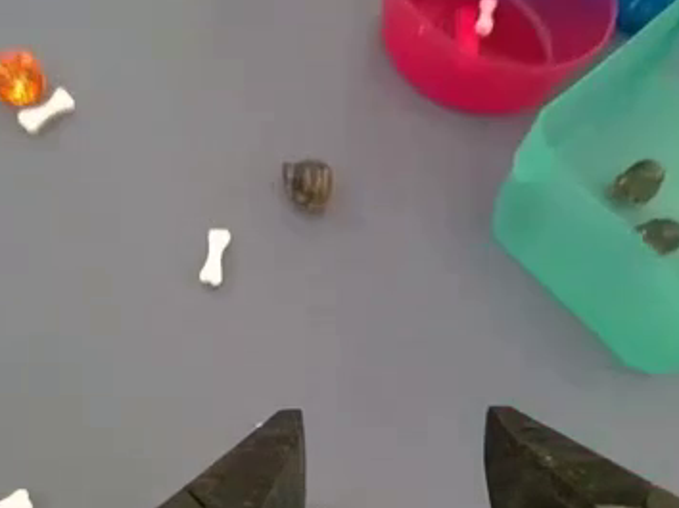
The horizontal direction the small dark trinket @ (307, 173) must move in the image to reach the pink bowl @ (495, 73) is right.
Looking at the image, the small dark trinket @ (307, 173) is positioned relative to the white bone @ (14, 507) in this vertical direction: up.
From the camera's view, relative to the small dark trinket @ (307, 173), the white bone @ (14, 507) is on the left.
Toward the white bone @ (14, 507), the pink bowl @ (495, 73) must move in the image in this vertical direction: down.
